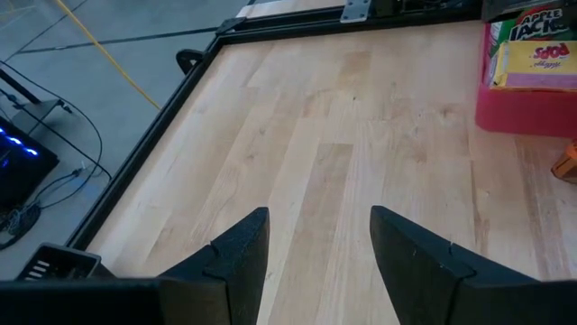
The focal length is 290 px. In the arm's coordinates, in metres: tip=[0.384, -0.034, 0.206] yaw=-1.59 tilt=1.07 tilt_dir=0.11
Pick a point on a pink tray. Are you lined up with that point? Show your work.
Pink tray: at (514, 112)
Where the gripper would land if lowered straight down: below the image
Offset right in the image ~ 0.204 m
Offset up in the image ~ 0.194 m
Image right, in the arm's axes = (cos(yaw), sin(yaw)) = (cos(-1.59), sin(-1.59)) = (-0.019, -1.000)
Image up, in the arm's axes = (-sin(yaw), cos(yaw)) = (1.000, -0.019)
Move = offset right * image right + offset up * image up = 0.204 * (-0.019, -1.000) + 0.194 * (1.000, -0.019) = (0.190, -0.208) m
New position = tip + move = (0.384, -0.034) + (0.190, -0.208) = (0.574, -0.242) m
Distance to move = sqrt(0.190**2 + (-0.208)**2) = 0.282 m
Lined up (within 0.02 m)? 0.282 >= 0.02, so no
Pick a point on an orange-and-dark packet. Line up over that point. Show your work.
Orange-and-dark packet: at (563, 170)
Where the gripper would land if lowered straight down: below the image
Offset right in the image ~ 0.229 m
Offset up in the image ~ 0.129 m
Image right, in the arm's axes = (cos(yaw), sin(yaw)) = (cos(-1.59), sin(-1.59)) = (-0.019, -1.000)
Image up, in the arm's axes = (-sin(yaw), cos(yaw)) = (1.000, -0.019)
Move = offset right * image right + offset up * image up = 0.229 * (-0.019, -1.000) + 0.129 * (1.000, -0.019) = (0.125, -0.231) m
New position = tip + move = (0.384, -0.034) + (0.125, -0.231) = (0.509, -0.265) m
Distance to move = sqrt(0.125**2 + (-0.231)**2) = 0.263 m
Lined up to begin with (within 0.02 m)? 0.263 >= 0.02, so no
